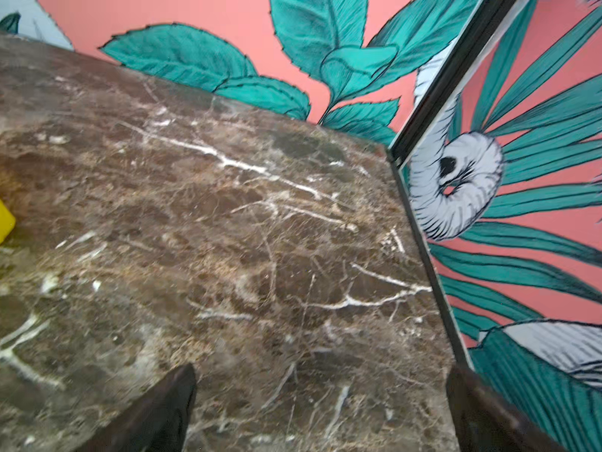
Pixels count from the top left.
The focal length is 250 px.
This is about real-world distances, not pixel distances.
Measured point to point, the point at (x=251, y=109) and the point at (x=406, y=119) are 30.7cm apart.
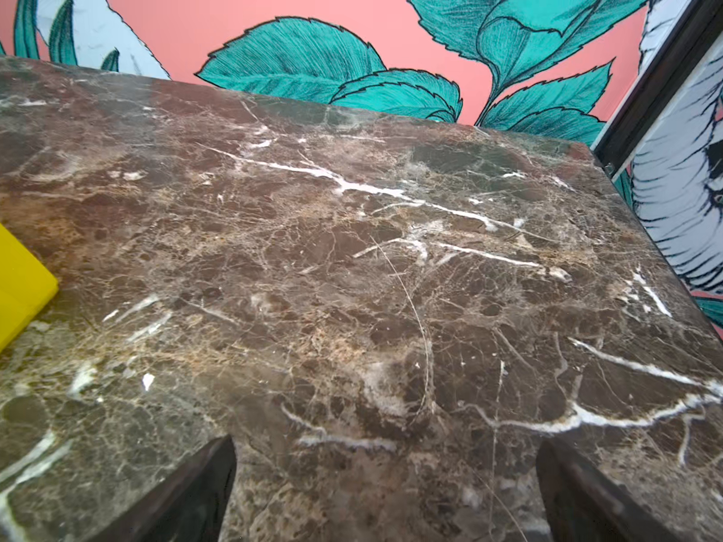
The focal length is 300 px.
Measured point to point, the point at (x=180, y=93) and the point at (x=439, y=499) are 42.6cm apart.
